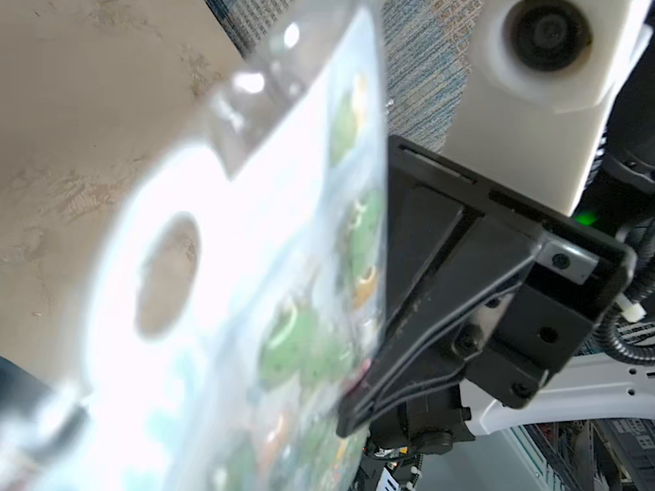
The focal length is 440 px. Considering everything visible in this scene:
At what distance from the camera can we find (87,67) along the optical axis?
0.464 meters

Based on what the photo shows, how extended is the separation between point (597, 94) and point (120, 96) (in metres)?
0.474

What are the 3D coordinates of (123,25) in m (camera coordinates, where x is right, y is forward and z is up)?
(-0.238, 0.522, 0.238)

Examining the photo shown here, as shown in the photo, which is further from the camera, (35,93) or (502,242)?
(35,93)

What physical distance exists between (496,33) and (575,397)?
401 millimetres

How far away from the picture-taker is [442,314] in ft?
0.449

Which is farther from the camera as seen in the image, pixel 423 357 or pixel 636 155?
pixel 636 155

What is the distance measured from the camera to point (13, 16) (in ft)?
1.391

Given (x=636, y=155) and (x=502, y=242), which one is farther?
(x=636, y=155)

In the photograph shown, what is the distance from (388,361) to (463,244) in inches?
1.85

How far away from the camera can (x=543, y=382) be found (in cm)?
17.5

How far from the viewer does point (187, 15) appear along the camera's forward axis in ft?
2.027

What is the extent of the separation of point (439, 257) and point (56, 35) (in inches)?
18.75

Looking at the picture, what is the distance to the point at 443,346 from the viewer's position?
5.88 inches

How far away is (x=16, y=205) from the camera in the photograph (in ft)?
1.181

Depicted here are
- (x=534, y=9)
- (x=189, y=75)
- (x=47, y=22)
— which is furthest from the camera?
(x=189, y=75)

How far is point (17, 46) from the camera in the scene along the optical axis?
41.5cm

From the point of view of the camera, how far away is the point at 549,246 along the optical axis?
157 millimetres

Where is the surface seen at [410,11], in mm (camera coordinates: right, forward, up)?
(110, 621, 292)

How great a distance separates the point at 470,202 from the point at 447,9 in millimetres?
529

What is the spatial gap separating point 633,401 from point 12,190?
0.570 metres

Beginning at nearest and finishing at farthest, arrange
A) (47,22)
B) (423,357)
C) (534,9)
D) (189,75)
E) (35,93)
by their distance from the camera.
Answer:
(534,9) < (423,357) < (35,93) < (47,22) < (189,75)

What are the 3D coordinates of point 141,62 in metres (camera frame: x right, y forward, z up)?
(-0.217, 0.521, 0.198)
